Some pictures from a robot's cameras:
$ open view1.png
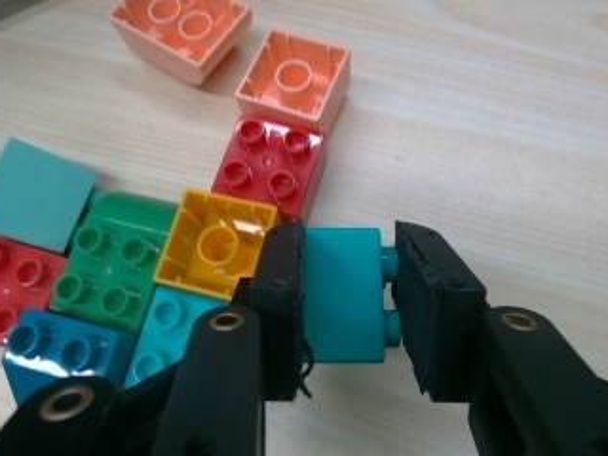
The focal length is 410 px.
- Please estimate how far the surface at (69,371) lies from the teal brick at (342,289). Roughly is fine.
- Around 80 mm
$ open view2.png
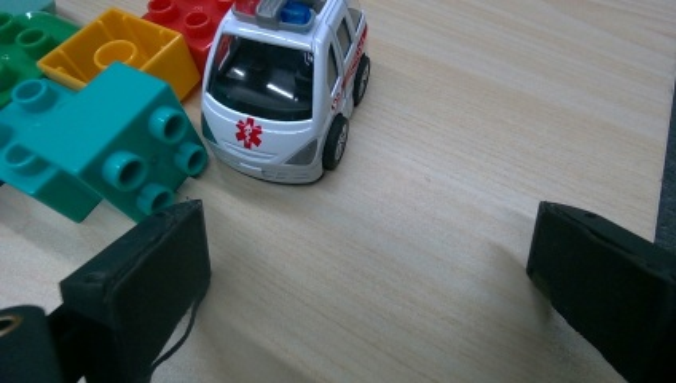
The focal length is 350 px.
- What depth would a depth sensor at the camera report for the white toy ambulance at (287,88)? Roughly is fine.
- Around 95 mm
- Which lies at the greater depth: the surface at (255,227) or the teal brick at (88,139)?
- The surface at (255,227)
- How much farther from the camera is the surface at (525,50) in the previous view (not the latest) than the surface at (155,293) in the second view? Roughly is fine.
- 104 mm
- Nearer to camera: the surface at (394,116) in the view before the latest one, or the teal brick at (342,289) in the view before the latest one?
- The teal brick at (342,289) in the view before the latest one
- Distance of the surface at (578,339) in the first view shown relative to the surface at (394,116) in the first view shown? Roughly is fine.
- Around 102 mm
